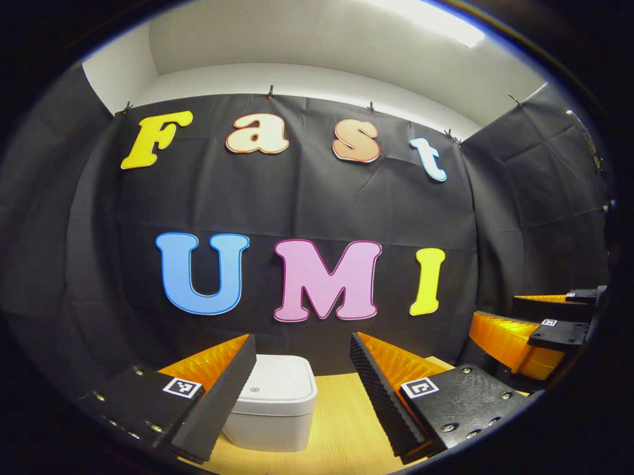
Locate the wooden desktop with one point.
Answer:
[342,429]

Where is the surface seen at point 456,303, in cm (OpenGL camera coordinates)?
(62.6, -31.9, -75.0)

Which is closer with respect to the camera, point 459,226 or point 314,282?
point 314,282

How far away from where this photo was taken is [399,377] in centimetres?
7.6

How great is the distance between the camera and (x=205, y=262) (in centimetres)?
62.6

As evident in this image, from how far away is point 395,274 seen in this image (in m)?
0.726

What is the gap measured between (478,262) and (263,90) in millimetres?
1364

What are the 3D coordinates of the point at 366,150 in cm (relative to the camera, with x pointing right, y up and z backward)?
(20.1, 39.4, -76.0)

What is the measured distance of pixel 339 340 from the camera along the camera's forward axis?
2.243 feet

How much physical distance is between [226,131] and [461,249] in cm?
111.6

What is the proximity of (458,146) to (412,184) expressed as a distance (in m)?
0.473

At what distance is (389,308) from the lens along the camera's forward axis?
2.351 feet

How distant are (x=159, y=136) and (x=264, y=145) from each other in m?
0.496

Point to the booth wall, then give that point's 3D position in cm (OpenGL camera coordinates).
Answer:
[302,218], at (-4.7, 7.4, -70.2)

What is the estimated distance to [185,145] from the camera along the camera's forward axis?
2.124 feet

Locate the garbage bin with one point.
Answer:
[272,402]

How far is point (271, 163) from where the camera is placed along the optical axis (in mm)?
704

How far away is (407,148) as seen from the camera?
781 millimetres

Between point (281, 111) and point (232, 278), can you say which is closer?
point (232, 278)
